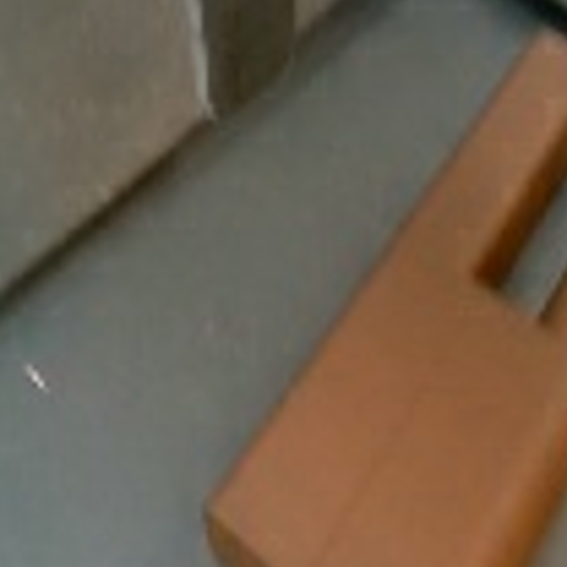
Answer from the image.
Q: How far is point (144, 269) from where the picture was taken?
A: Around 252 millimeters.
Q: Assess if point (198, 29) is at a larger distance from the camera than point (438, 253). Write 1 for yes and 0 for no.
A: 0
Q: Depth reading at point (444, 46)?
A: Around 293 millimeters.
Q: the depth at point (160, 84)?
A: Around 264 millimeters.
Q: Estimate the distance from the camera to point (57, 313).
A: Around 246 millimeters.
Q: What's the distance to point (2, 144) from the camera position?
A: Around 243 millimeters.
